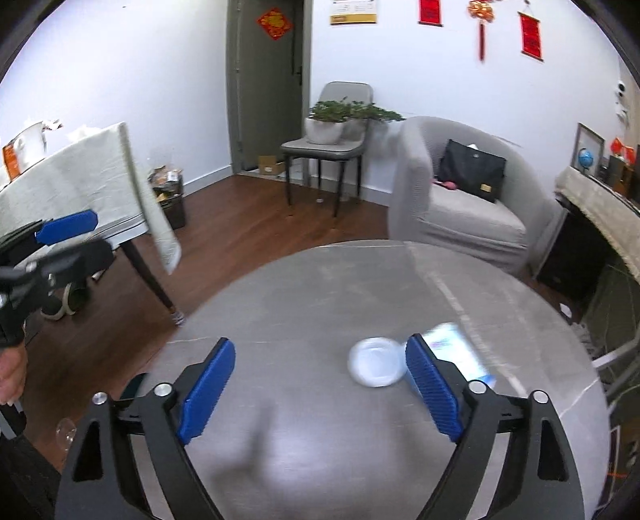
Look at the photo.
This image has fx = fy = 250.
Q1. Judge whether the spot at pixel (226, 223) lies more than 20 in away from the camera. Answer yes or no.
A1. Yes.

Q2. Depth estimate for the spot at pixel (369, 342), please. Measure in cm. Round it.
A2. 19 cm.

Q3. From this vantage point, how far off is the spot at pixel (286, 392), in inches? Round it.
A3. 6 in.

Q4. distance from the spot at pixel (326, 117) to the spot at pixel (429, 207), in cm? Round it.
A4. 69 cm.

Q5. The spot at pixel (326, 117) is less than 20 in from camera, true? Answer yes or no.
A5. No.

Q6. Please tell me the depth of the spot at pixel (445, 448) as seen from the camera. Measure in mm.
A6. 119 mm.

